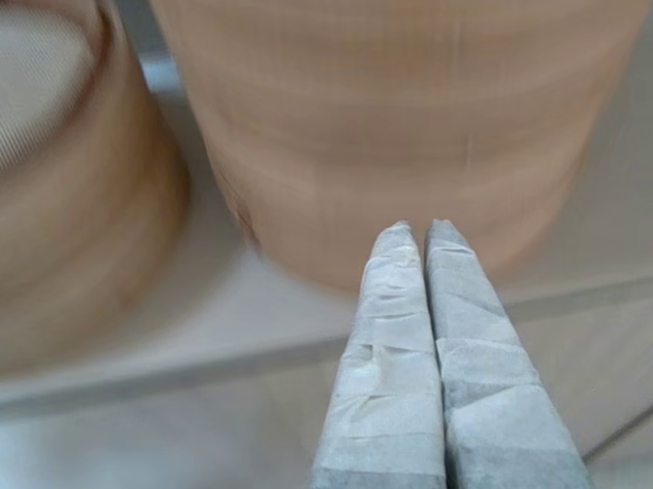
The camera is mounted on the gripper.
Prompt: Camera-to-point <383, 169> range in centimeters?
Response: 26.5

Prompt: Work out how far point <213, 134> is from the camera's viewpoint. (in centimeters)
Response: 30.6

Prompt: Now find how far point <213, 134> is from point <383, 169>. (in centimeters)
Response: 10.2

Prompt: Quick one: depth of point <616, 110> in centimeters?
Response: 44.6

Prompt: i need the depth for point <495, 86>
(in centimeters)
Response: 22.6

